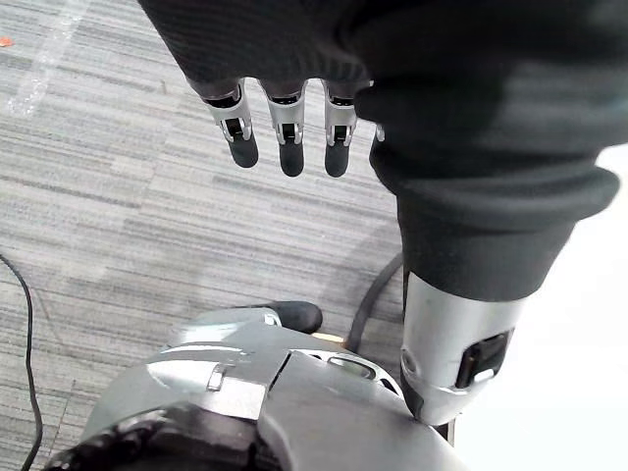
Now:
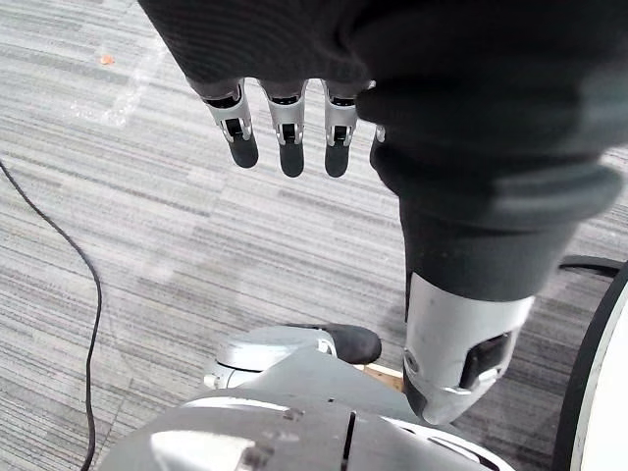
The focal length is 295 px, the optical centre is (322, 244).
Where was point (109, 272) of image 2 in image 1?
[34, 275]
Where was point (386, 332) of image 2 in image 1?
[326, 303]
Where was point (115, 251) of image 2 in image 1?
[37, 252]
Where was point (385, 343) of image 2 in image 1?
[325, 313]
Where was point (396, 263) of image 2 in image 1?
[332, 239]
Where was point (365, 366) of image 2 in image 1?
[309, 335]
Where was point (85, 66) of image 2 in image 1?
out of view
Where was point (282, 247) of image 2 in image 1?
[221, 234]
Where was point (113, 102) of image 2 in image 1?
[16, 89]
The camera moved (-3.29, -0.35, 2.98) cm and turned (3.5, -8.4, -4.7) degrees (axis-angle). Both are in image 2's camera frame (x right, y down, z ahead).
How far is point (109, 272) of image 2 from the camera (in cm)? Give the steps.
In image 1: (34, 275)
Lens distortion: small
With the camera's turn undone = (34, 275) rotated by (-3.5, 8.4, 4.7) degrees = (105, 269)
Disparity in x = 105 - 109 = -4 px, too small to triangulate
Estimated depth ≈ 57.1 cm
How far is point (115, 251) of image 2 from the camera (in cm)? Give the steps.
In image 1: (37, 252)
Lens distortion: small
With the camera's turn undone = (37, 252) rotated by (-3.5, 8.4, 4.7) degrees = (110, 249)
Disparity in x = 110 - 115 = -5 px, too small to triangulate
Estimated depth ≈ 58.1 cm
